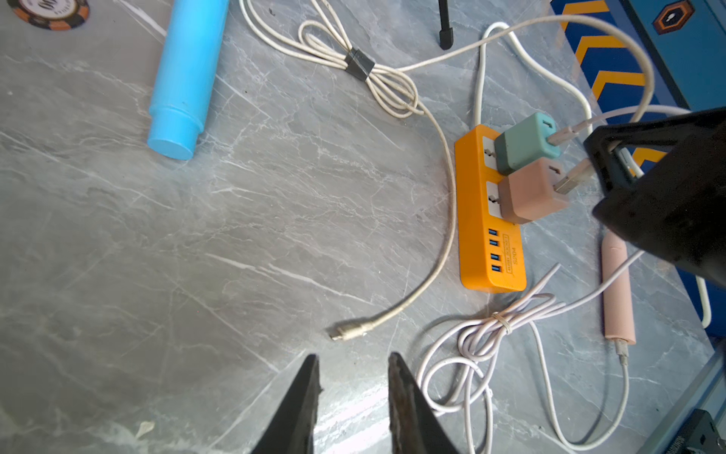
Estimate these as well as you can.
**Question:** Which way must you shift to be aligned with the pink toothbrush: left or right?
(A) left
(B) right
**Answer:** (B)

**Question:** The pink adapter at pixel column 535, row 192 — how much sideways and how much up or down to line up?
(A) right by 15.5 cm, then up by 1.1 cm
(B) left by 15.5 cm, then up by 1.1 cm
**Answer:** (A)

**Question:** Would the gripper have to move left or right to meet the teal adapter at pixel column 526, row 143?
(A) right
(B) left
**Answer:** (A)

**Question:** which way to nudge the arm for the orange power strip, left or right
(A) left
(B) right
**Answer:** (B)

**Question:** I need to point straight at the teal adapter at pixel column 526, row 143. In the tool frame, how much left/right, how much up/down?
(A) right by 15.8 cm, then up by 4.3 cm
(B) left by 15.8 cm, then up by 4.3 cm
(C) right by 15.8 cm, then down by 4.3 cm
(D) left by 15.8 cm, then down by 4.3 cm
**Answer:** (A)

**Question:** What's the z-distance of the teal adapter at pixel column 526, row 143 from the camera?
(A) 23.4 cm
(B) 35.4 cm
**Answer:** (A)

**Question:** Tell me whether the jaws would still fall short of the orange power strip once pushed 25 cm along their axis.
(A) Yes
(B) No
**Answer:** (B)

